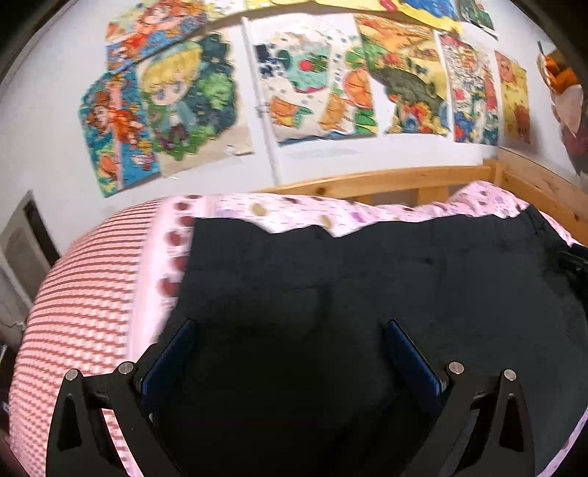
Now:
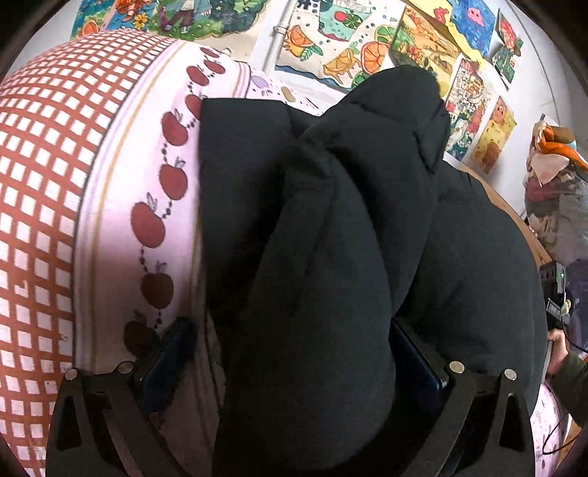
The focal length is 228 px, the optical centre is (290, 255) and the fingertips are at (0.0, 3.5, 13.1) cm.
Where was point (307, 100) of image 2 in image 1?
[286, 201]
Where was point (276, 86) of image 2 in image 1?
[246, 207]
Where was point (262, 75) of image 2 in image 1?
[229, 205]
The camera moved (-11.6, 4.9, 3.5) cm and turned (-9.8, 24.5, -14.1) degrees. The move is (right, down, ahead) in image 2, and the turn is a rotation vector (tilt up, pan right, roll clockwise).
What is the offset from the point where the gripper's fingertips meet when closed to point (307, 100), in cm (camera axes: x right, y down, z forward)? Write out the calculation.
In image 1: (286, 201)
Lens distortion: large, but it has little effect on this depth
Without the rotation = (286, 201) rotated by (9.8, -24.5, 14.1) degrees = (200, 137)
Disparity in x = 200 - 307 = -107 px
Pixels from centre = 200 - 290 = -90 px
Depth = (focal length * move right - pixels from centre * move ahead) / disparity = (228 * (-11.6) - (-90) * 3.5) / (-107) = (-2644.8 - (-315)) / (-107) = -2329.8 / (-107) = 21.8 cm
Right of the camera ≈ 1.9 cm
Down from the camera ≈ -17.9 cm
Offset = (right, down, depth) - fingertips = (1.9, -17.9, 21.8) - (0.0, 3.5, 13.1) = (1.9, -21.4, 8.7) cm
Is that point where the fingertips would close? no
